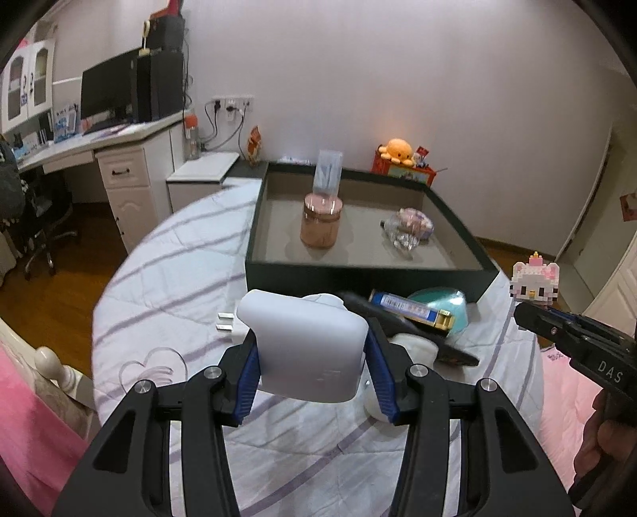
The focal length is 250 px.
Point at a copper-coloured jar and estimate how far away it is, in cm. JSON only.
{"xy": [321, 210], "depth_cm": 26.7}
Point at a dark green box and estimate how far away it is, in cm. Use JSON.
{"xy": [456, 270], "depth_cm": 21.6}
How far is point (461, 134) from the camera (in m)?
1.22
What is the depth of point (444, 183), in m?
1.47
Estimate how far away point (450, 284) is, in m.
0.23
